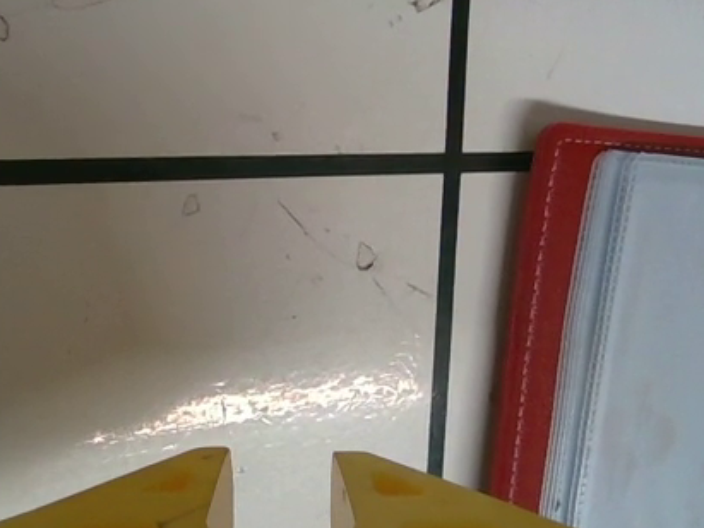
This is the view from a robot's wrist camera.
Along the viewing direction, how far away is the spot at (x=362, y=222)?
12.8cm
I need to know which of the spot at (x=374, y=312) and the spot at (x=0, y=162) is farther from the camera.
the spot at (x=374, y=312)
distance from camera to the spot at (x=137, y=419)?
11.6cm
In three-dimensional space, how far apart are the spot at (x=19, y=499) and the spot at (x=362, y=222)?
7.7cm
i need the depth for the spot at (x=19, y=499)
10.9cm
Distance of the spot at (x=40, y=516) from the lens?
6.8cm
